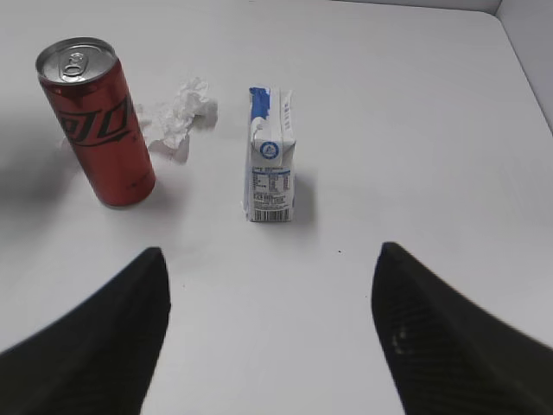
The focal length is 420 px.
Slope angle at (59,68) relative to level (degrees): 5 deg
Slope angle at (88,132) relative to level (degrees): 89 deg
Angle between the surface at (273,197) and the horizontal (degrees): 90 deg
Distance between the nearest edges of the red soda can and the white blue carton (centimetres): 8.8 cm
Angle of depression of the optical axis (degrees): 53 deg
